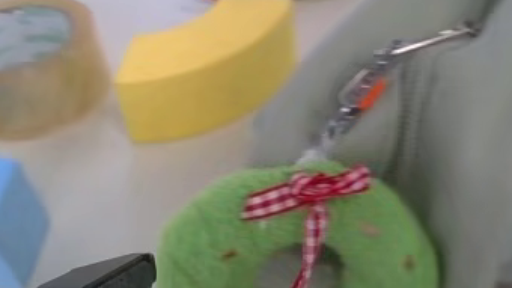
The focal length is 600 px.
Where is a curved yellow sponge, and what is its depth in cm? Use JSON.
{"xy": [188, 79], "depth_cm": 34.5}
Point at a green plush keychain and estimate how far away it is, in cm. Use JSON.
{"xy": [316, 204], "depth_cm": 14.0}
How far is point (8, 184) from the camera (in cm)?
29.5
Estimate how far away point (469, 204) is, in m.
0.152
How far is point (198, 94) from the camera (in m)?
0.354
